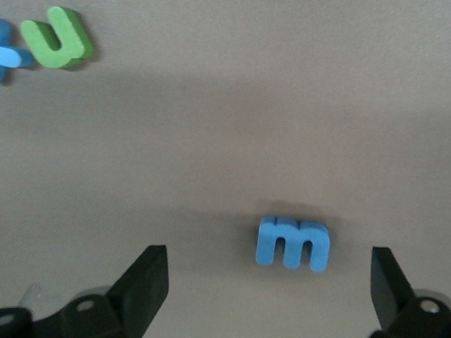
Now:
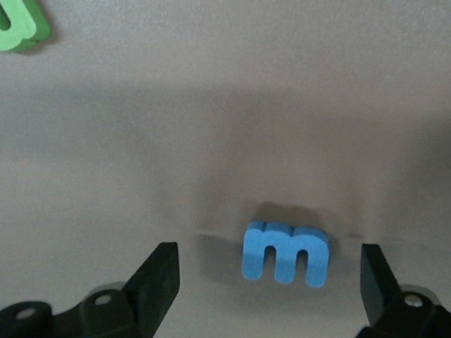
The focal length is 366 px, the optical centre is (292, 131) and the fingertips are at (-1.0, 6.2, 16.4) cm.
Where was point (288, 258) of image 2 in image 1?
[295, 248]
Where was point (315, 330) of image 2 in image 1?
[316, 308]
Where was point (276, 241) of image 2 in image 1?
[285, 233]
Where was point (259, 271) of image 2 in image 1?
[270, 258]
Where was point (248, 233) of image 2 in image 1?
[262, 226]
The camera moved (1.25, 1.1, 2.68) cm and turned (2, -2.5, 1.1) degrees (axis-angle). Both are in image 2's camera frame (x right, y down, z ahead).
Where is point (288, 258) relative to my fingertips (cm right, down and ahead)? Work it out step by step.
Match in image 1: (295, 248)
Lens distortion: small
With the camera's turn undone = (295, 248) rotated by (-2, 2.5, -1.1) degrees = (314, 262)
Shift in x = 314 - 288 = 26 px
Pixels from centre = 314 - 292 = 22 px
Depth = (focal length * move right - pixels from centre * move ahead) / shift = (366 * 1.25 - 22 * 2.68) / 26 = (457.5 - 58.96) / 26 = 398.54 / 26 = 15.3 cm
Right of the camera = (x - centre x) * depth / focal length = (288 - 292) * 15.3 / 366 = -0.2 cm
Down from the camera = (y - centre y) * depth / focal length = (258 - 131) * 15.3 / 366 = 5.3 cm
From the fingertips = (right, down, depth) - fingertips = (-0.2, 5.3, 15.3) - (-1.0, 6.2, 16.4) = (0.8, -0.9, -1.1) cm
Is that point where the fingertips would close? yes
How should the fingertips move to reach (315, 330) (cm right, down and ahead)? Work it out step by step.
Match in image 1: (316, 308)
Lens distortion: small
With the camera's turn undone = (316, 308) rotated by (-2, 2.5, -1.1) degrees = (336, 324)
Shift in x = 336 - 315 = 21 px
Pixels from centre = 336 - 292 = 44 px
Depth = (focal length * move right - pixels from centre * move ahead) / shift = (366 * 1.25 - 44 * 2.68) / 21 = (457.5 - 117.92) / 21 = 339.58 / 21 = 16.2 cm
Right of the camera = (x - centre x) * depth / focal length = (315 - 292) * 16.2 / 366 = 1.0 cm
Down from the camera = (y - centre y) * depth / focal length = (330 - 131) * 16.2 / 366 = 8.8 cm
From the fingertips = (right, down, depth) - fingertips = (1.0, 8.8, 16.2) - (-1.0, 6.2, 16.4) = (2.0, 2.6, -0.2) cm
Is that point where the fingertips would close? no
